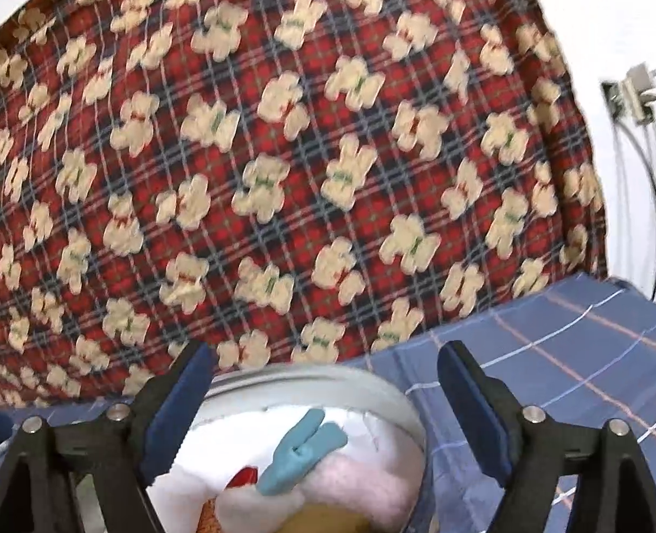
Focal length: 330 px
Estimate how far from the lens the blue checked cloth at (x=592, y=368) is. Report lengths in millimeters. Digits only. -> 230
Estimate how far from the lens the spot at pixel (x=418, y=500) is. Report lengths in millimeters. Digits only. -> 118
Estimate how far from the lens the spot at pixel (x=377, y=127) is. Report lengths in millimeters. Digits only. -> 375
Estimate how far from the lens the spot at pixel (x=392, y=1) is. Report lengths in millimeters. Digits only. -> 339
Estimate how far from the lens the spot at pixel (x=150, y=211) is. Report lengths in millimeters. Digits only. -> 360
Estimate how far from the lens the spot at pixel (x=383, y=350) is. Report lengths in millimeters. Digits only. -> 427
